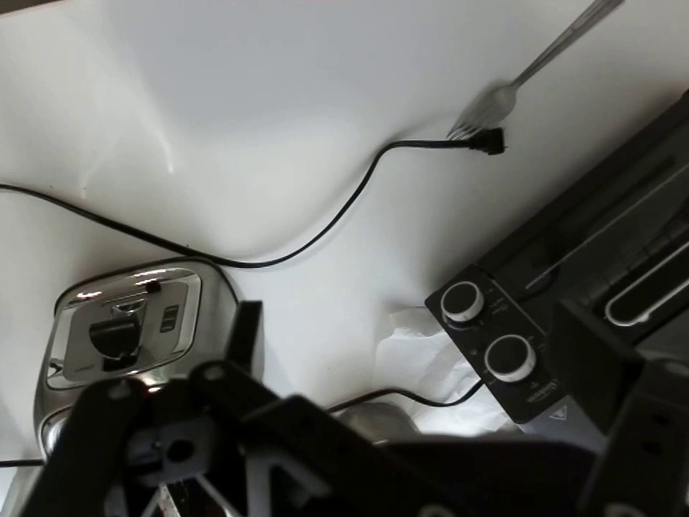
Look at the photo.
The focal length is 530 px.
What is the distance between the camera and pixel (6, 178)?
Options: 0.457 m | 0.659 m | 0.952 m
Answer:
0.457 m
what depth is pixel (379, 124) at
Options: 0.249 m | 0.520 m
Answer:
0.520 m
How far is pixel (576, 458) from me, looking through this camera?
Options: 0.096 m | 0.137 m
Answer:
0.096 m
